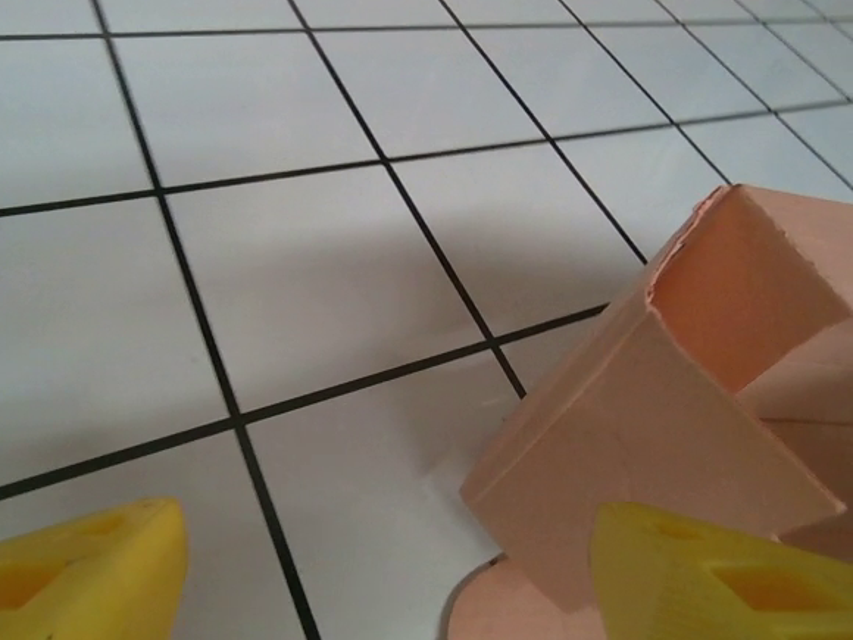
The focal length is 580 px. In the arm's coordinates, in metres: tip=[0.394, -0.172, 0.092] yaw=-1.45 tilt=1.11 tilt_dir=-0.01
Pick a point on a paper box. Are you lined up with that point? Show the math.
Paper box: pixel (700, 405)
Where the gripper would land if lowered vertically: (310, 614)
Gap right in the image ≈ 0.053 m
Gap up in the image ≈ 0.021 m
Image right, in the arm's axes = (cos(yaw), sin(yaw)) = (cos(-1.45), sin(-1.45)) = (0.121, -0.993)
Image up, in the arm's axes = (-sin(yaw), cos(yaw)) = (0.993, 0.121)
Move = gap right × image right + gap up × image up = 0.053 × (0.121, -0.993) + 0.021 × (0.993, 0.121) = (0.027, -0.050) m
Goal = tip + move = (0.394, -0.172) + (0.027, -0.050) = (0.421, -0.222) m
Distance to move = √(0.027² + (-0.050)²) = 0.057 m
Lined up (within 0.02 m)? 0.057 ≥ 0.02, so no
